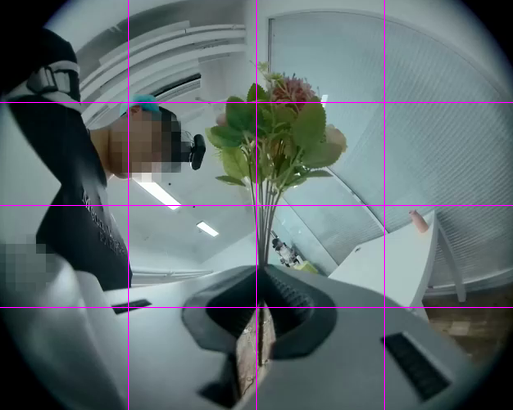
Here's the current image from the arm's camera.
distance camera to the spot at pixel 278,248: 9 ft
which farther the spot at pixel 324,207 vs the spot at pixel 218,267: The spot at pixel 218,267
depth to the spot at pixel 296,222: 7 ft
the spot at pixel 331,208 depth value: 4 ft
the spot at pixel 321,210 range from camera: 4 ft
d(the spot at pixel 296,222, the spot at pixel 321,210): 3 ft
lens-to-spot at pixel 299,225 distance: 7 ft
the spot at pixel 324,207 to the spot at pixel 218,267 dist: 14 ft
